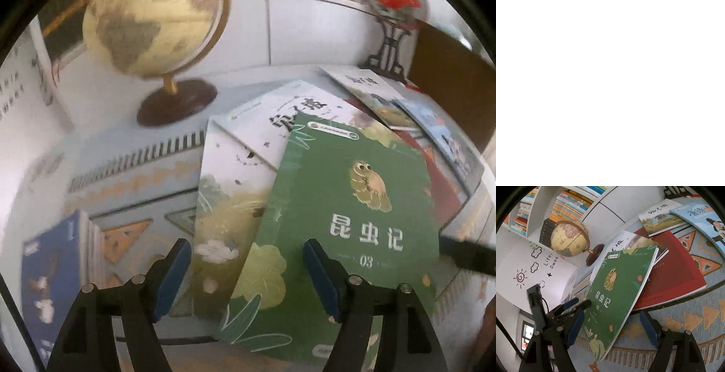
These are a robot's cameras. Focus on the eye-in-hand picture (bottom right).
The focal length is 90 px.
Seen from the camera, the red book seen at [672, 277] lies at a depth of 3.9in.
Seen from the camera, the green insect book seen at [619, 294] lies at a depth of 5.9in.
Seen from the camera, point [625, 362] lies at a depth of 3.8in.
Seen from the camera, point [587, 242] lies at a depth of 13.4in.
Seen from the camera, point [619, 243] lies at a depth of 9.8in.
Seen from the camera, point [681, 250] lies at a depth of 3.8in.
